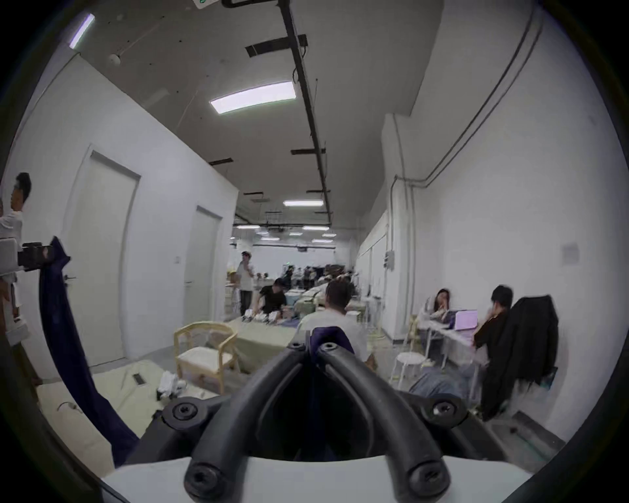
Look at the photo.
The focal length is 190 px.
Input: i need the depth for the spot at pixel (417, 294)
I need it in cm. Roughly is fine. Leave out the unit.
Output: 316
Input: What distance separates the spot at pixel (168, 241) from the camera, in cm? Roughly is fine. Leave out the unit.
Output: 217
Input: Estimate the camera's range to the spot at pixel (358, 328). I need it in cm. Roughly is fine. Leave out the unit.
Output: 119
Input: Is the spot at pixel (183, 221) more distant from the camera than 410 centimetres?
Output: No.
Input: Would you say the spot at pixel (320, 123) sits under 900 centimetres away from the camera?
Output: Yes.
